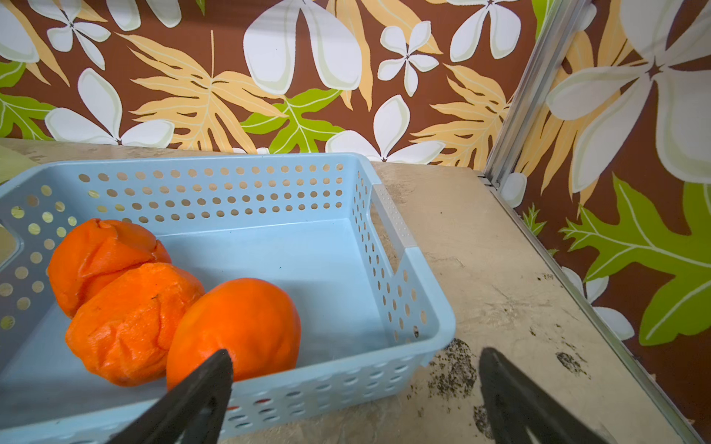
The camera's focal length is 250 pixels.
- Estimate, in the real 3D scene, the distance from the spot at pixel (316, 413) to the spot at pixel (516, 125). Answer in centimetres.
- 49.6 centimetres or so.
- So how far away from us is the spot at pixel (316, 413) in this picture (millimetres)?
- Close to 160 millimetres.
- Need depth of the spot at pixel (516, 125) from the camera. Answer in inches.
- Around 17.2 inches.
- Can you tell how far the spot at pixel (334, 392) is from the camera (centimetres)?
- Looks like 13.6 centimetres.
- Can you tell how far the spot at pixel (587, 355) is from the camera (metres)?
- It's 0.216 metres away.
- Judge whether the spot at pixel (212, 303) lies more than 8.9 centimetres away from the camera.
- Yes.
